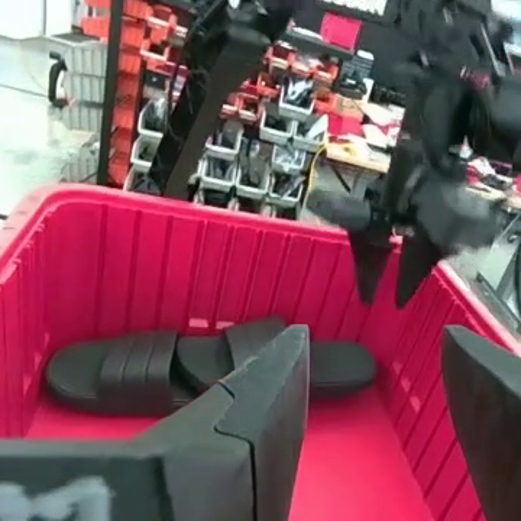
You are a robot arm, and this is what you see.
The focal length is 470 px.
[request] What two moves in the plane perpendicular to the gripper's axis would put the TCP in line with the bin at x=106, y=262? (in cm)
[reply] left 23.6 centimeters / down 11.0 centimeters
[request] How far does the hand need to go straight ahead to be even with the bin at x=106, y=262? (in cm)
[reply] 34.4 centimeters
